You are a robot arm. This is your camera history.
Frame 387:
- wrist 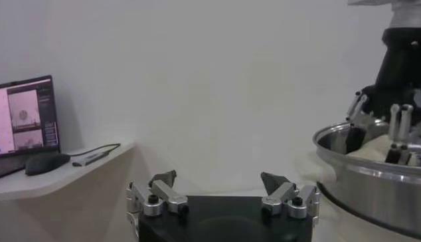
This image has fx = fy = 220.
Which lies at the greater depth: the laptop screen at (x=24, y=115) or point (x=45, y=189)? the laptop screen at (x=24, y=115)
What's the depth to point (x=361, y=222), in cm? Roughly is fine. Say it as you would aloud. twenty-six centimetres
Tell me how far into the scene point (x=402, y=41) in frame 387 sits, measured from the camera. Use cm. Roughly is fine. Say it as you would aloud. twenty-six centimetres
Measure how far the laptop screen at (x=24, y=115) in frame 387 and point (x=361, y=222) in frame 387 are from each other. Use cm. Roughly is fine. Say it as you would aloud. ninety-three centimetres
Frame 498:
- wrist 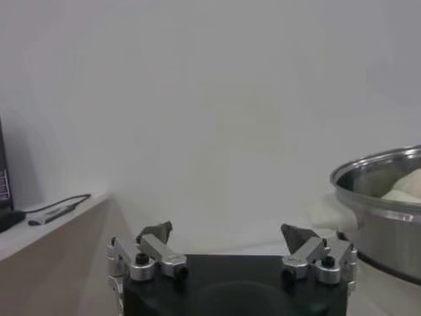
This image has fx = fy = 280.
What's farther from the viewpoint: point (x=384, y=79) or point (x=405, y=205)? point (x=384, y=79)
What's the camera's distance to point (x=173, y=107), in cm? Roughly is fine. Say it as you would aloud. sixty-nine centimetres
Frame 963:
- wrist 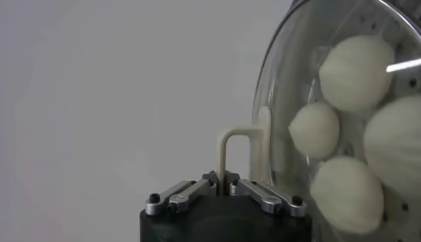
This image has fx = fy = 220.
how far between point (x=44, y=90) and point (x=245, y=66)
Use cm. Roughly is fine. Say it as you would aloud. fifty-two centimetres
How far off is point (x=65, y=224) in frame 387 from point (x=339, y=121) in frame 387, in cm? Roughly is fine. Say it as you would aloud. one hundred four centimetres
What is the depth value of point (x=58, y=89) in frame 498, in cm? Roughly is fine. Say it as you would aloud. seventy-three centimetres
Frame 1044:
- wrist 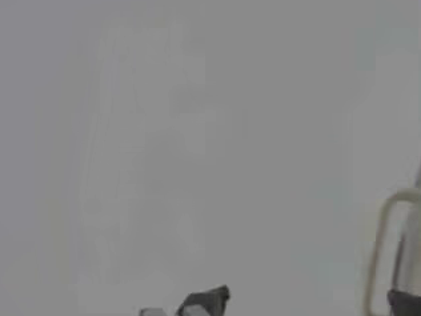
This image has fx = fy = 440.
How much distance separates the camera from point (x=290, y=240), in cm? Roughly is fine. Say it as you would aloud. fifty-nine centimetres
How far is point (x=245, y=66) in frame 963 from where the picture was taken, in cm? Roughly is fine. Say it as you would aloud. fifty-seven centimetres
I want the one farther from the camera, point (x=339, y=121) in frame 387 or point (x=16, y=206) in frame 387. point (x=16, y=206) in frame 387
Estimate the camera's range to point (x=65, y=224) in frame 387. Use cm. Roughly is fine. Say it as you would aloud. eighty-four centimetres
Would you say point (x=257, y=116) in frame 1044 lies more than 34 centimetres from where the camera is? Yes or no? yes
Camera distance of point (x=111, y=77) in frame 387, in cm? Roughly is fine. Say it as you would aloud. seventy-two centimetres
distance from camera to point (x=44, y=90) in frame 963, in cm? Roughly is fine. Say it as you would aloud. fifty-five centimetres
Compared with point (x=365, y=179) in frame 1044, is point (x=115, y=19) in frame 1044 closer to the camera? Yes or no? no
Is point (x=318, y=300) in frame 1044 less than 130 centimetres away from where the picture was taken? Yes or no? yes
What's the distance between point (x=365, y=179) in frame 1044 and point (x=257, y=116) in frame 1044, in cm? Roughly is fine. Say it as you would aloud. eighteen centimetres
